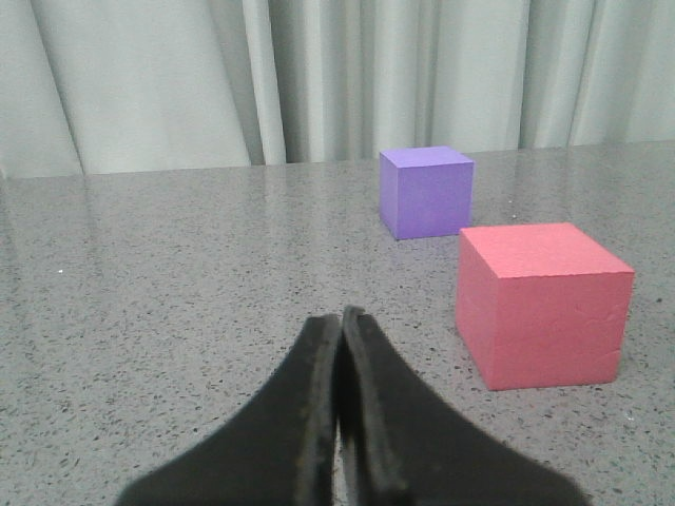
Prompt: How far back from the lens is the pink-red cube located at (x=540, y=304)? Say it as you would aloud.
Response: nine inches

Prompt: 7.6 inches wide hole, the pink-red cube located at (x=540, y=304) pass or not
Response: yes

